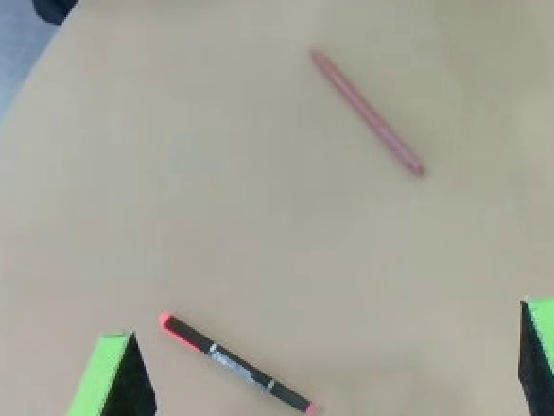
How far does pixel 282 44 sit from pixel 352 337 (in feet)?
0.834

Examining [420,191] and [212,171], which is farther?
[212,171]

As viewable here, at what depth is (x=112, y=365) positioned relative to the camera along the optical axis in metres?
0.148

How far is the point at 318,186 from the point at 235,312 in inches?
4.73

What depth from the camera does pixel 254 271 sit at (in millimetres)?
540

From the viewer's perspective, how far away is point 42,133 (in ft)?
1.978

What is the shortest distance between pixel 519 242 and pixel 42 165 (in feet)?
1.356

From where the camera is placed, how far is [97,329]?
0.551 m

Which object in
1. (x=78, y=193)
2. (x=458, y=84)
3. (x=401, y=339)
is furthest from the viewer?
(x=78, y=193)

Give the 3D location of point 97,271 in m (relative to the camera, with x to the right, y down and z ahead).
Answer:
(-0.151, 0.055, 0.563)

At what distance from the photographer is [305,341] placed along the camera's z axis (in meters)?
0.520

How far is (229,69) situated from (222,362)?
9.72 inches

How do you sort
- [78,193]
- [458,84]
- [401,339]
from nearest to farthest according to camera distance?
[401,339]
[458,84]
[78,193]

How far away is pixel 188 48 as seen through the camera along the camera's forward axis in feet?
1.954

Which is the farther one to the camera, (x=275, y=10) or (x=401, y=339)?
(x=275, y=10)

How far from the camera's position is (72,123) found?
60.0 cm

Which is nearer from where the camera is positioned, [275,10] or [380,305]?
[380,305]

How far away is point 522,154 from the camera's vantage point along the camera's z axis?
20.53 inches

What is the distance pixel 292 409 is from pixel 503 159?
0.839ft

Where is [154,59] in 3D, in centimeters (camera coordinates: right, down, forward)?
(-11.1, -13.2, 59.9)

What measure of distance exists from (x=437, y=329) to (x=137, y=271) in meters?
0.245

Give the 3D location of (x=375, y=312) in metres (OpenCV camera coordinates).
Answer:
(0.074, 0.081, 0.515)

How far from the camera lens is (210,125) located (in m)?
0.575
